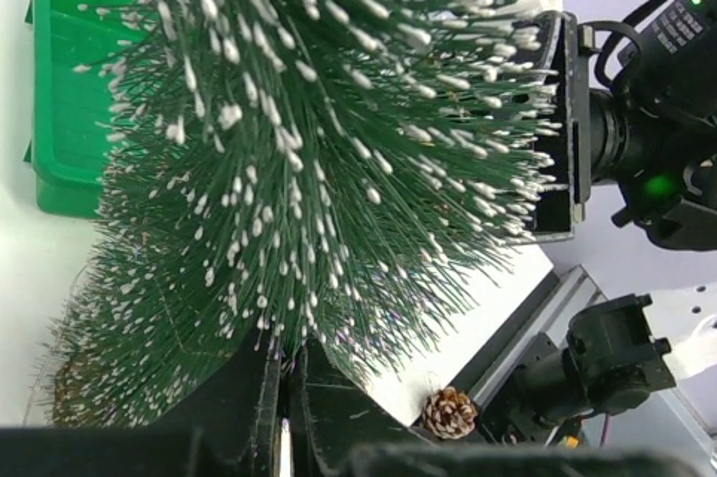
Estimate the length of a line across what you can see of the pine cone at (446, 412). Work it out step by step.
Actual size ≈ 4.7 cm
Endpoints: (426, 401), (474, 428)
Size in the image = √((474 - 426)² + (428 - 401)²) = 55 px
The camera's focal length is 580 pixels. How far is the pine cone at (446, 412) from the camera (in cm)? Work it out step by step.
Depth = focal length × actual size / size in the image = 580 × 4.7 / 55 = 49.6 cm
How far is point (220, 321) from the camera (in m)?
0.136
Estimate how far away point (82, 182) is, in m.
0.372
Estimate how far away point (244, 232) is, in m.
0.119
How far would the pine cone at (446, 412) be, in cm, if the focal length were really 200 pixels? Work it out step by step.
Depth = focal length × actual size / size in the image = 200 × 4.7 / 55 = 17.1 cm
